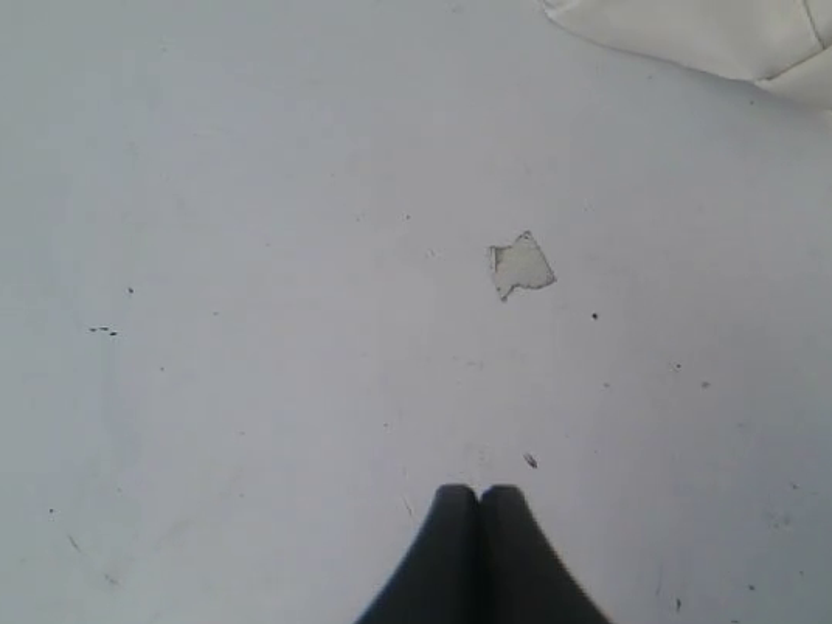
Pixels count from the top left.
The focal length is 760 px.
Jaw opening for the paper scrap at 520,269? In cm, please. Roughly 2.0 cm.
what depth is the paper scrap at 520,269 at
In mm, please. Roughly 260 mm.
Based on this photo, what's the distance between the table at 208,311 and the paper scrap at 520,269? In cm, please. Roughly 10.5 cm.
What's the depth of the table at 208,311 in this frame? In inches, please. Roughly 10.0 in.
